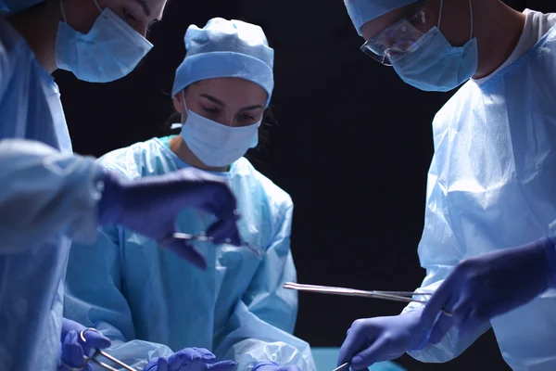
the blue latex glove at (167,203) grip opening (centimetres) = 10
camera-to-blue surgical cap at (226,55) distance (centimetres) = 194
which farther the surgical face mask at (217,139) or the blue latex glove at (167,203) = surgical face mask
